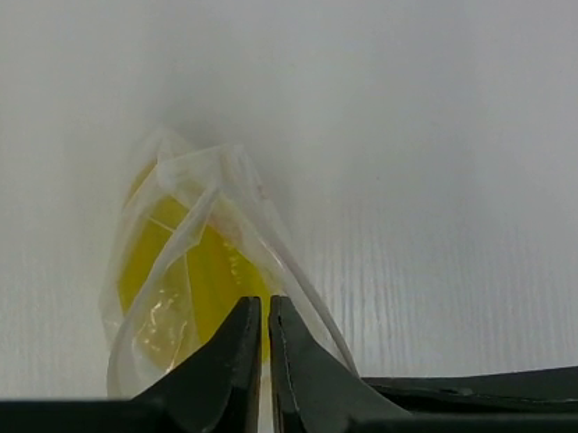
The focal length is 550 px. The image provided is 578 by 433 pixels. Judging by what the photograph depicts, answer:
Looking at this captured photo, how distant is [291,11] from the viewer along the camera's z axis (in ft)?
0.906

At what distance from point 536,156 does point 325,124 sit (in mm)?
115

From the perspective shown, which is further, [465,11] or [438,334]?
[465,11]

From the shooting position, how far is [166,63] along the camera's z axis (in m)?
0.261

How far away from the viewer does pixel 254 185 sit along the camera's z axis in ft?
0.856

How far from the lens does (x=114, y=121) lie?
0.252m

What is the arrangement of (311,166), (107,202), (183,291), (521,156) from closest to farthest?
(183,291), (107,202), (311,166), (521,156)

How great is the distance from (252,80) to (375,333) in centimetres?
13.7

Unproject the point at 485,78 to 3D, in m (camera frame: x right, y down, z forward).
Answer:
(0.102, -0.072, 0.292)

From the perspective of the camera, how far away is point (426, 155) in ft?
0.921

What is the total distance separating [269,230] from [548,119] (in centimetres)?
16.3

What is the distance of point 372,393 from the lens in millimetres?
84

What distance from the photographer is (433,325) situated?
0.889 ft

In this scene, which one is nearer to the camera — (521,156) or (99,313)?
(99,313)

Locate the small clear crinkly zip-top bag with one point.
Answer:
(158, 326)

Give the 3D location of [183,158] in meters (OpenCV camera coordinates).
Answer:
(-0.050, -0.027, 0.253)

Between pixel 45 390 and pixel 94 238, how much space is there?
7.1cm

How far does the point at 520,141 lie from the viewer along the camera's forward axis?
0.958ft
